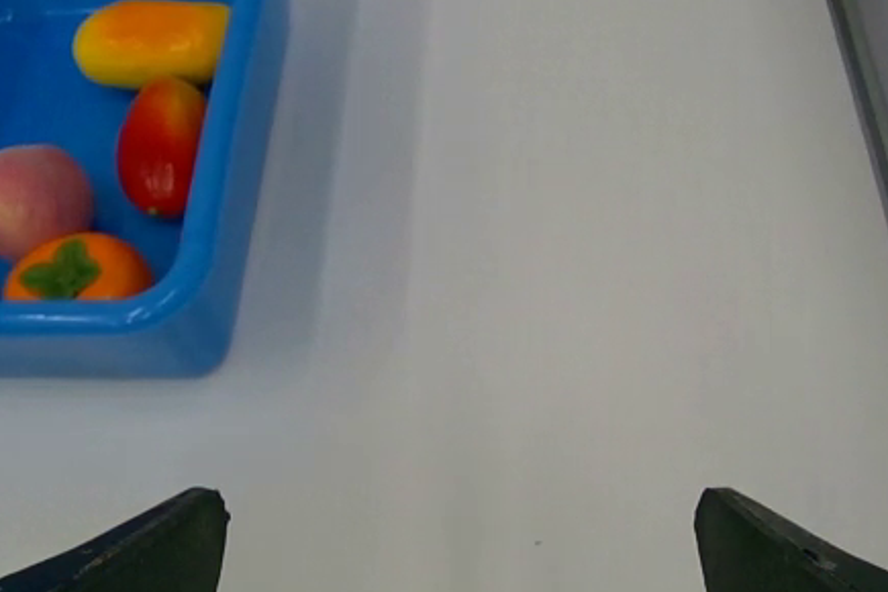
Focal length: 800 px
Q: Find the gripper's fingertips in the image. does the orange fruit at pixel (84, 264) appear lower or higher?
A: higher
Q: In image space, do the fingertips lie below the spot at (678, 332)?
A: yes
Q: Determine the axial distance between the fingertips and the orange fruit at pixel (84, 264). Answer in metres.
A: 0.275
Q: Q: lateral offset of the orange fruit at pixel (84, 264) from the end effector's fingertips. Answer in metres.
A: left 0.224
